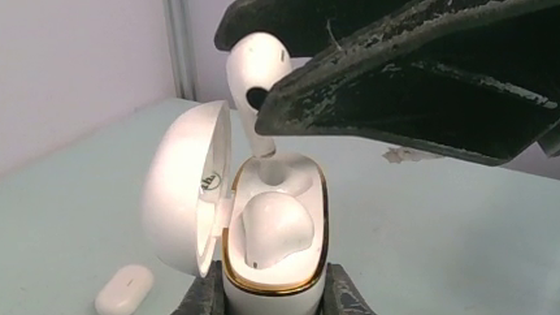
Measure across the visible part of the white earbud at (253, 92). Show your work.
Physical span ≈ 2.2 cm
Edges: (245, 132), (266, 32)
Span in pixels = √((266 - 245)² + (132 - 32)²) = 102 px
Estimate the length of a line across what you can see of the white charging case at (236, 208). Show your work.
Physical span ≈ 4.8 cm
Edges: (166, 132), (320, 301)
Span in pixels = √((320 - 166)² + (301 - 132)²) = 229 px
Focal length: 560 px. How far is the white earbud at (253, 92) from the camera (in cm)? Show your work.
Depth = focal length × physical span / span in pixels = 560 × 2.2 / 102 = 12.1 cm
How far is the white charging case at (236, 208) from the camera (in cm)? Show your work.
Depth = focal length × physical span / span in pixels = 560 × 4.8 / 229 = 11.7 cm
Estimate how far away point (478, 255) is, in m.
0.571
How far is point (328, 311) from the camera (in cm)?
11.5
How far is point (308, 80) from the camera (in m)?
0.113
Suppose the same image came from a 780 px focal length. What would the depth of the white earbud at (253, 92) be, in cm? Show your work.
Depth = focal length × physical span / span in pixels = 780 × 2.2 / 102 = 16.8 cm
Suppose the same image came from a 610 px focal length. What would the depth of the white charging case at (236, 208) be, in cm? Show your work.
Depth = focal length × physical span / span in pixels = 610 × 4.8 / 229 = 12.8 cm
